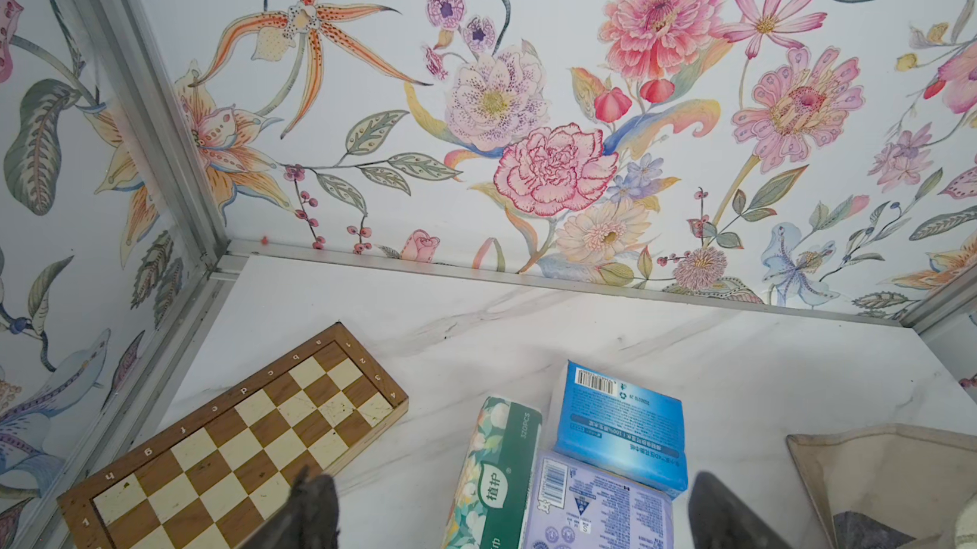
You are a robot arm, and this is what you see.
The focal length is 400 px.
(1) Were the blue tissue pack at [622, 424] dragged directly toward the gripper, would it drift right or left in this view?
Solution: left
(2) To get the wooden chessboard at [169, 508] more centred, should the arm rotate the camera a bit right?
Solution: no
